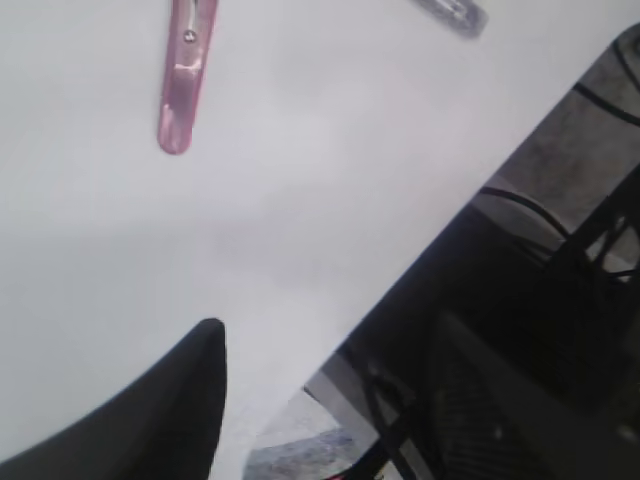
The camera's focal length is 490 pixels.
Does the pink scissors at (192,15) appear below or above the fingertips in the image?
above
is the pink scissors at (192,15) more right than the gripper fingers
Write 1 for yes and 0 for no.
0
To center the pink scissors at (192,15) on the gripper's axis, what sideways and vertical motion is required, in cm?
left by 6 centimetres, up by 8 centimetres
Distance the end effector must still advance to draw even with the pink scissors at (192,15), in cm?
14 centimetres
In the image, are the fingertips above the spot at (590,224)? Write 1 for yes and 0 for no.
0
